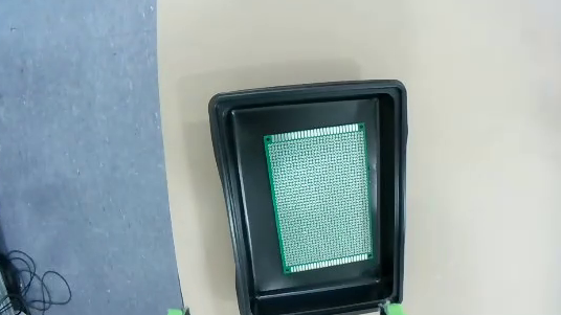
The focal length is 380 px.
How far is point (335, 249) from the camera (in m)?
0.315
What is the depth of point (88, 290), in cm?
125.4
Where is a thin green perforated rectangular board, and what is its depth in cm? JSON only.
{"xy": [317, 165], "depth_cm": 29.1}
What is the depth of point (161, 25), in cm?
24.9
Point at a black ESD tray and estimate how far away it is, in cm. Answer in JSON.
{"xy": [272, 298], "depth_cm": 31.9}
